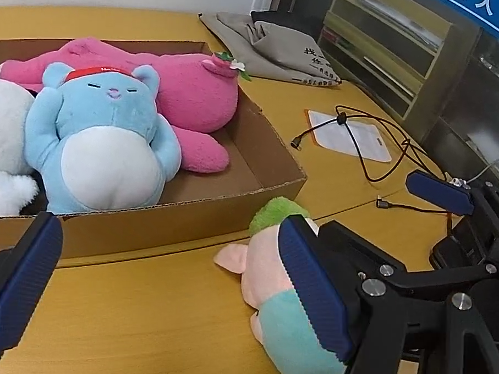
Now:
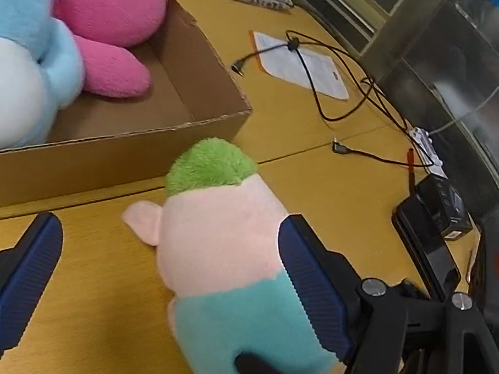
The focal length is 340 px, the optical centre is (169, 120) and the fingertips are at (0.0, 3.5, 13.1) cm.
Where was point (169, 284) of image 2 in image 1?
[253, 299]
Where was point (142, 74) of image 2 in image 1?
[223, 154]
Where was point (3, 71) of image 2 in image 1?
[132, 155]
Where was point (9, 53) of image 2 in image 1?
[135, 142]
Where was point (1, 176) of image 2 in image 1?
[131, 227]
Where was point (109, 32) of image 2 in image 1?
[197, 123]
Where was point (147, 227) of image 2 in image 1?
[236, 261]
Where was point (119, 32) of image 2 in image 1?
[204, 122]
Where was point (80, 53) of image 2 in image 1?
[178, 140]
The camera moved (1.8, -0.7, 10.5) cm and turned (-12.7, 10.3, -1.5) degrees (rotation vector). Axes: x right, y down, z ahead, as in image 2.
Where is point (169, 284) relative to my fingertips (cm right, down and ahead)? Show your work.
Same point in image 1: (253, 299)
Lens distortion: too large to triangulate
Depth ≈ 19.9 cm
Right of the camera ≈ 0.0 cm
Down from the camera ≈ 10.5 cm
Offset = (right, down, depth) - fingertips = (0.0, 10.5, 19.9) - (0.0, 3.5, 13.1) = (0.0, 7.0, 6.8) cm
If I closed now, would that point be between the fingertips? no
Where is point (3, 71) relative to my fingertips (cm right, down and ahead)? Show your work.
Same point in image 1: (132, 155)
Lens distortion: too large to triangulate
Depth ≈ 20.2 cm
Right of the camera ≈ -10.9 cm
Down from the camera ≈ -3.2 cm
Offset = (right, down, depth) - fingertips = (-10.9, -3.2, 20.2) - (0.0, 3.5, 13.1) = (-10.9, -6.7, 7.1) cm
If I closed now, would that point be between the fingertips? no
